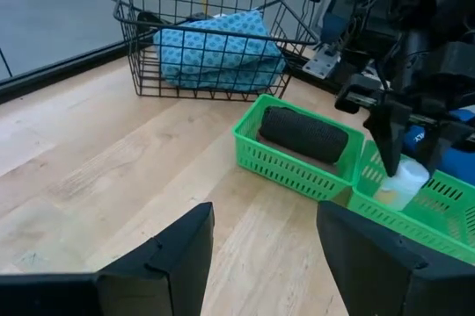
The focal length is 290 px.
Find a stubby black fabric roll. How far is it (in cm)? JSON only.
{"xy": [295, 131], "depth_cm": 35.5}
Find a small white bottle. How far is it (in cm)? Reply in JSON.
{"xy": [400, 187], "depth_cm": 30.3}
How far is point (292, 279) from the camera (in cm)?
28.8
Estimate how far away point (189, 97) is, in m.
0.47
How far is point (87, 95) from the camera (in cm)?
42.9
